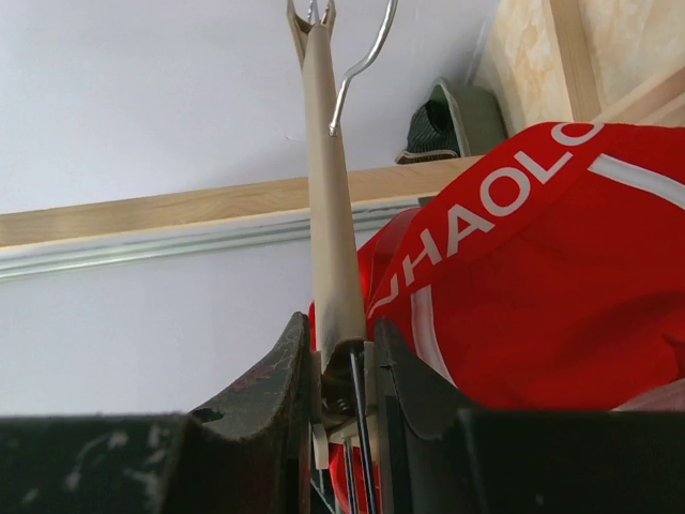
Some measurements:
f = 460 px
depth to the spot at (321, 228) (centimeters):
16.4
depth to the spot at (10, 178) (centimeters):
68.6
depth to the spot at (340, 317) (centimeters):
13.9
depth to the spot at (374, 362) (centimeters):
11.7
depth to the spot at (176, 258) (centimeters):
90.7
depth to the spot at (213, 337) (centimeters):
85.3
